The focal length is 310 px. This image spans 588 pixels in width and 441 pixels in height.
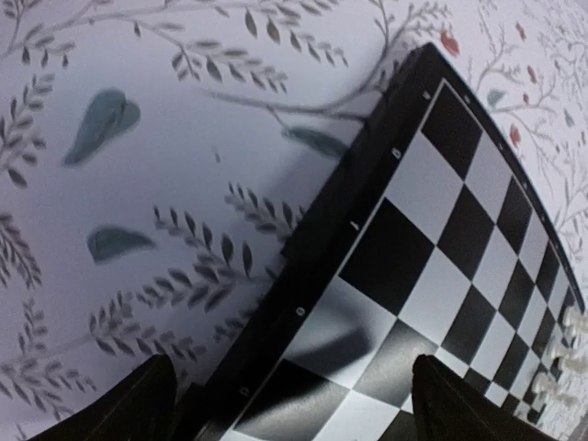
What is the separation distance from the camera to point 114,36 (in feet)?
0.283

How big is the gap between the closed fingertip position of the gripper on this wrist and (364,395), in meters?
0.035

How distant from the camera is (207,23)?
97 mm

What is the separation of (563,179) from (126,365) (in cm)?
31.4

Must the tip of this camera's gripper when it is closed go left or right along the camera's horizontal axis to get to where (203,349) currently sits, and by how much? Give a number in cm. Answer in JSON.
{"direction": "left", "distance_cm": 3.1}

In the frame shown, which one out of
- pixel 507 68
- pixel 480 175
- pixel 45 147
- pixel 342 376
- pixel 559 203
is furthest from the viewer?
pixel 559 203

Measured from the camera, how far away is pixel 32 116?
78mm

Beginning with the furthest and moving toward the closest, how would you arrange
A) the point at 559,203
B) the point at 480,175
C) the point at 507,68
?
the point at 559,203 → the point at 507,68 → the point at 480,175

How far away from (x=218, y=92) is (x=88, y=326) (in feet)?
0.303

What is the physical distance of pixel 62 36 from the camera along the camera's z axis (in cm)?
7.9

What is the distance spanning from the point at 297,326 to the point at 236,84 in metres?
0.084

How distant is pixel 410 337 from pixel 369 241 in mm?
45

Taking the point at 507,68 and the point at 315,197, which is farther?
the point at 507,68

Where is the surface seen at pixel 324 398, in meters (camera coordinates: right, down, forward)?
(0.012, 0.065, 0.100)

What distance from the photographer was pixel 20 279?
7.8 cm

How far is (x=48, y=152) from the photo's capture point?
8.1 cm

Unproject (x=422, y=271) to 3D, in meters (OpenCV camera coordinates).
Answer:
(0.051, 0.021, 0.113)

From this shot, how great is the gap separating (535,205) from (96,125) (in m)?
0.217

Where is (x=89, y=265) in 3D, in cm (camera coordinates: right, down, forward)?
(-6.6, 1.6, 8.7)

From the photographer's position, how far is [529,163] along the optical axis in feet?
0.550

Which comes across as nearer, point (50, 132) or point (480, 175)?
point (50, 132)

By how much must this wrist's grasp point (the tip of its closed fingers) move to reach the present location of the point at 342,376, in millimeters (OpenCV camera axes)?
(18, 6, 8)

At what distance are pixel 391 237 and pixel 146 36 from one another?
0.114m

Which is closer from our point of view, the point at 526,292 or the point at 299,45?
the point at 299,45

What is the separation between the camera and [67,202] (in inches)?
3.32

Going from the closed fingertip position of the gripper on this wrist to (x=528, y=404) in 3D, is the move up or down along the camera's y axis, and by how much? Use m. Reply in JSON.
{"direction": "down", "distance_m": 0.092}

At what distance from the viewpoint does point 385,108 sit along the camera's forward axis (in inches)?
4.60
